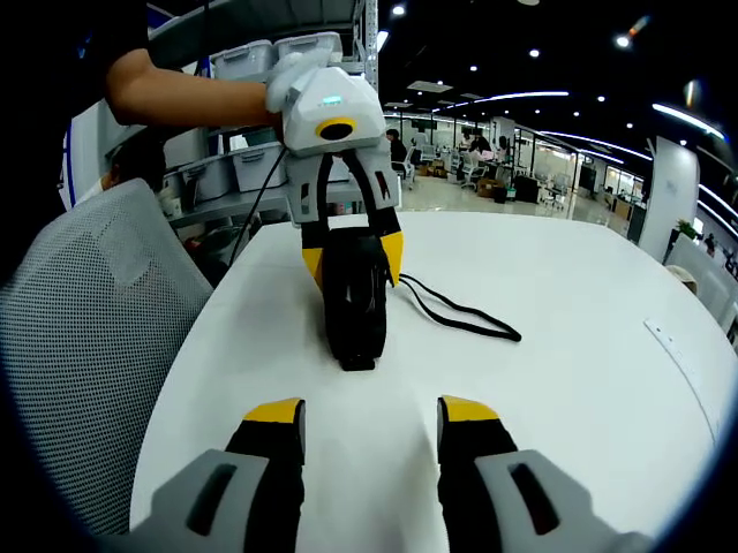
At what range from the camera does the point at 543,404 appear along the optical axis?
132mm

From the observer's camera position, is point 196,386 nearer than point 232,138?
Yes

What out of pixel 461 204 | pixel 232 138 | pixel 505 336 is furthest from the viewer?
pixel 461 204

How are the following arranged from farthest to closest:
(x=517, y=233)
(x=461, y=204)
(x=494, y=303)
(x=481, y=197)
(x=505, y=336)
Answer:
1. (x=481, y=197)
2. (x=461, y=204)
3. (x=517, y=233)
4. (x=494, y=303)
5. (x=505, y=336)

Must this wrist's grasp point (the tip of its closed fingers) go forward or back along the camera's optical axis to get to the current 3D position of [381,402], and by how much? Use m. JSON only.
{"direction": "forward", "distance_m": 0.025}

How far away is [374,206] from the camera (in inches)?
7.98

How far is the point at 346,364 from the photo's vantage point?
0.172 meters

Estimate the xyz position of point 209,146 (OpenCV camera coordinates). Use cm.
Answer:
(-167.8, -142.5, 177.6)

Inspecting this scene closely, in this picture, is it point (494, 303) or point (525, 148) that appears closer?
point (494, 303)

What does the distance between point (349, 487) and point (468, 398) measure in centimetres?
9.8

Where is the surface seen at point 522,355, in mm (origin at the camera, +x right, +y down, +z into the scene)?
(128, 60, 175)

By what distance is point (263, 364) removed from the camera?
0.175 m

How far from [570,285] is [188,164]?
5.258 ft

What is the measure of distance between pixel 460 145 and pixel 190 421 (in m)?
6.293

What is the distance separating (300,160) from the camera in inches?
7.20

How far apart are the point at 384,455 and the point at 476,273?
9.53 inches

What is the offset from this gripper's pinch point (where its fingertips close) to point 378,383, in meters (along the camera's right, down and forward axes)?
(0.000, 0.007, 0.038)

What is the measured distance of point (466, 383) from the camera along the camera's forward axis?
0.524 feet

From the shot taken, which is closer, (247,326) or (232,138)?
(247,326)

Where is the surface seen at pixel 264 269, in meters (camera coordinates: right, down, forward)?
(-0.148, -0.023, 0.310)

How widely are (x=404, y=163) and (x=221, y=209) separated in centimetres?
357.0

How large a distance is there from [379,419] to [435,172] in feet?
19.500

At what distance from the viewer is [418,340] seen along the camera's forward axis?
0.199 m

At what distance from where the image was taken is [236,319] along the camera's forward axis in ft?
0.726

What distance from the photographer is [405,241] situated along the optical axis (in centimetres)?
37.4

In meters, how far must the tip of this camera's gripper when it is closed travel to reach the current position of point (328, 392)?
0.049

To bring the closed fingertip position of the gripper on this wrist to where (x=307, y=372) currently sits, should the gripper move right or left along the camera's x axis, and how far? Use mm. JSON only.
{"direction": "left", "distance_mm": 54}
